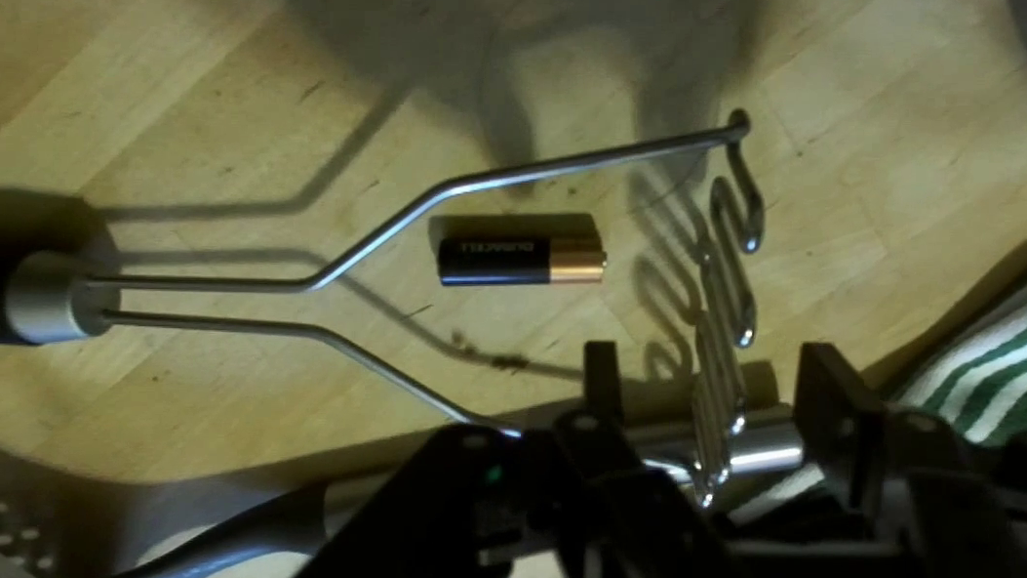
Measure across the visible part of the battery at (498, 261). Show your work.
True span ≈ 4.8 cm
Opposite edges: (438, 261), (605, 261)
Span in pixels = 605 - 438 = 167 px
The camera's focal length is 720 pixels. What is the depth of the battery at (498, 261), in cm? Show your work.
Distance = focal length × true span / span in pixels = 720 × 4.8 / 167 = 20.7 cm
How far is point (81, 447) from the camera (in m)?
0.236
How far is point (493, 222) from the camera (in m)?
0.214
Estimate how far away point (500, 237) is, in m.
0.212
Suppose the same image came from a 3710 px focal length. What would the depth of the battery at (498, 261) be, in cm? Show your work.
Distance = focal length × true span / span in pixels = 3710 × 4.8 / 167 = 106.6 cm
